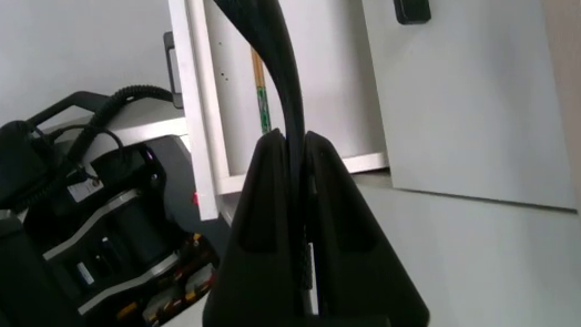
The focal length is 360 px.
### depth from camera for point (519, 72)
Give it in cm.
From the viewpoint of this photo, point (519, 72) is 18.9 cm away.

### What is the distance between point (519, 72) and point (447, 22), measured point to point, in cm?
The vector from point (519, 72) to point (447, 22) has a length of 7.1 cm.

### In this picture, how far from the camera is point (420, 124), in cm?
Point (420, 124) sits 29.7 cm from the camera.

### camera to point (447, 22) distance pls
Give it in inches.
Point (447, 22) lies at roughly 9.5 in from the camera.

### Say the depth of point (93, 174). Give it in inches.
The camera is separated from point (93, 174) by 25.5 in.

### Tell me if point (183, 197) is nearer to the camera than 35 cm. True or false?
False

